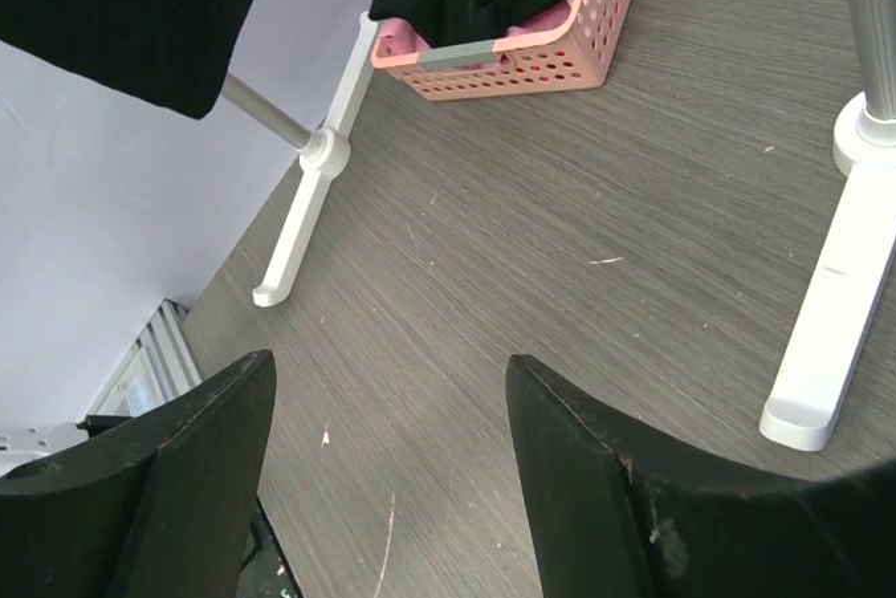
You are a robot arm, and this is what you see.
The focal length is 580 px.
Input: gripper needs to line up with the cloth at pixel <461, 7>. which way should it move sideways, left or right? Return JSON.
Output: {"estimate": "right"}
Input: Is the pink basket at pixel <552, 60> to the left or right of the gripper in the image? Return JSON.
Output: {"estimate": "right"}
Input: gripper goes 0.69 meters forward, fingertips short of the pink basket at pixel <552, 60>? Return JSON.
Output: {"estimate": false}
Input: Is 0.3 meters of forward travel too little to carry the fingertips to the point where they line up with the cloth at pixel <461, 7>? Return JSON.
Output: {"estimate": true}
